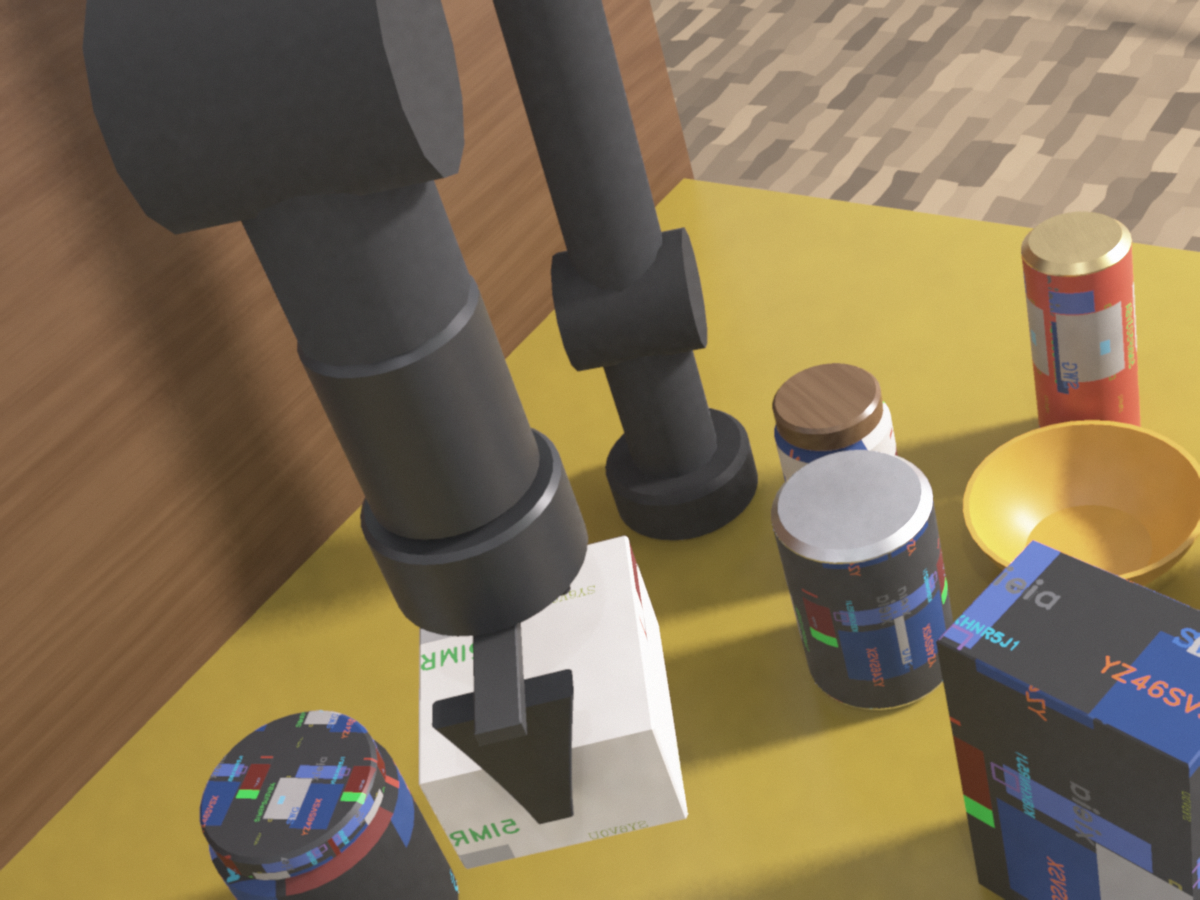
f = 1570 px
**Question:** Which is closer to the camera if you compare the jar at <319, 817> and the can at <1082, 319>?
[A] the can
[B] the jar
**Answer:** B

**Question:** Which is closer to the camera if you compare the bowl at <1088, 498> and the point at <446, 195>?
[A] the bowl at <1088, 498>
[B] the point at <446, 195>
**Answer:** A

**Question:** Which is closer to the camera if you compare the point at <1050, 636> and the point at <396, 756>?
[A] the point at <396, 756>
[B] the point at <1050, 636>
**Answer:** B

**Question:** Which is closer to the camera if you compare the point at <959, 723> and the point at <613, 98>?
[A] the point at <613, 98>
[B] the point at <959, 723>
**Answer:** B

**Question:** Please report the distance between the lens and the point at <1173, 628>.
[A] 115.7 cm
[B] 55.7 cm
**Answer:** B

